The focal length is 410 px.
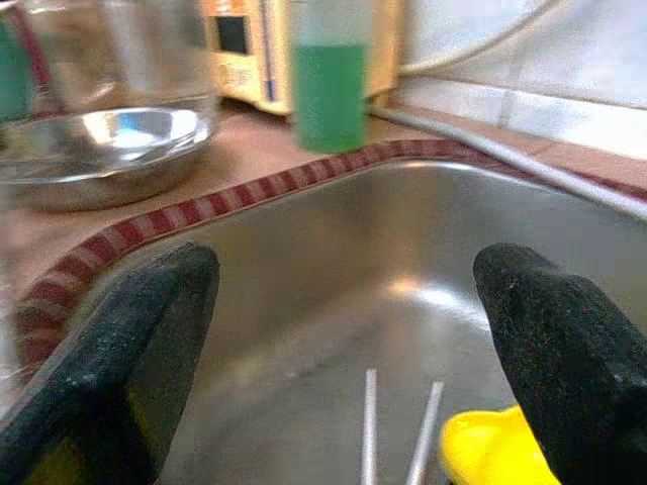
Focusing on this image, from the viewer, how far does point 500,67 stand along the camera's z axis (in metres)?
0.37

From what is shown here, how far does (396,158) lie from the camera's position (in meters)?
0.35

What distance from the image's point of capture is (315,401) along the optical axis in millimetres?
297

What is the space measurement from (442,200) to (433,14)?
199 mm

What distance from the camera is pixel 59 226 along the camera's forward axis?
0.765 ft

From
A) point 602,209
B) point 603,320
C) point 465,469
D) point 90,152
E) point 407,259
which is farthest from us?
point 407,259

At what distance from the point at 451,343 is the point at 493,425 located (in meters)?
0.11

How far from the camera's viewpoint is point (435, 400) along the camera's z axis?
290 millimetres

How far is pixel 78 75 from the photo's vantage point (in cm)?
39.3

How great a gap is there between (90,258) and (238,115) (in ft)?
0.85

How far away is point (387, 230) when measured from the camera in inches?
14.15

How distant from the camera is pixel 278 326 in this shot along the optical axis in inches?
12.84

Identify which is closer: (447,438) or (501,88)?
(447,438)

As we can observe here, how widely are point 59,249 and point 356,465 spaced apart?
21.5 cm

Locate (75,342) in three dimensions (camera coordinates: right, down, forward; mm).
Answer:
(-37, 16, 61)

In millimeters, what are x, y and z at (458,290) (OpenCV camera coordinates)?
(122, 47, 362)

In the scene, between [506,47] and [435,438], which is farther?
[506,47]

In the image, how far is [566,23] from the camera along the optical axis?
1.047 ft

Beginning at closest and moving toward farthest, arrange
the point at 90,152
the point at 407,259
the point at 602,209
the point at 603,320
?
the point at 603,320 → the point at 602,209 → the point at 90,152 → the point at 407,259

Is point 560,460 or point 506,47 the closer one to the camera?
point 560,460

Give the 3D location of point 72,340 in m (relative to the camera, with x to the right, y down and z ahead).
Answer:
(-0.039, 0.016, 0.062)

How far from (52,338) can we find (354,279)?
0.808 feet

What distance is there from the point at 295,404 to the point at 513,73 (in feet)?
1.10
